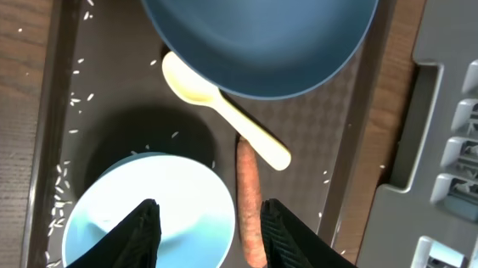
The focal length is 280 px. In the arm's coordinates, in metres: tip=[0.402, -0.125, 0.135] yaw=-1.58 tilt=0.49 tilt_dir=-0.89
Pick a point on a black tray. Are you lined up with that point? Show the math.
Black tray: pixel (133, 115)
Where the gripper would land: (141, 132)
Gap right in the picture ≈ -0.005 m
Gap up in the picture ≈ 0.014 m
Picture right, in the arm's axes = (cos(yaw), sin(yaw)) = (cos(-1.58), sin(-1.58)) = (-0.009, -1.000)
Picture up, in the arm's axes = (-sin(yaw), cos(yaw)) = (1.000, -0.009)
Move = gap right × picture right + gap up × picture up = -0.005 × (-0.009, -1.000) + 0.014 × (1.000, -0.009) = (0.014, 0.005) m
Goal = tip + move = (0.402, -0.125) + (0.014, 0.005) = (0.416, -0.120) m
Distance to move = √(0.014² + 0.005²) = 0.015 m
Lined up (within 0.02 m)? 0.015 < 0.02, so yes
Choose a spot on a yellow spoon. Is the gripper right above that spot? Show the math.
Yellow spoon: pixel (194, 89)
Where the gripper would land: (141, 132)
Gap right in the picture ≈ 0.041 m
Gap up in the picture ≈ 0.034 m
Picture right, in the arm's axes = (cos(yaw), sin(yaw)) = (cos(-1.58), sin(-1.58)) = (-0.009, -1.000)
Picture up, in the arm's axes = (-sin(yaw), cos(yaw)) = (1.000, -0.009)
Move = gap right × picture right + gap up × picture up = 0.041 × (-0.009, -1.000) + 0.034 × (1.000, -0.009) = (0.034, -0.041) m
Goal = tip + move = (0.402, -0.125) + (0.034, -0.041) = (0.436, -0.166) m
Distance to move = √(0.034² + (-0.041)²) = 0.053 m
Lined up (within 0.02 m)? 0.053 ≥ 0.02, so no
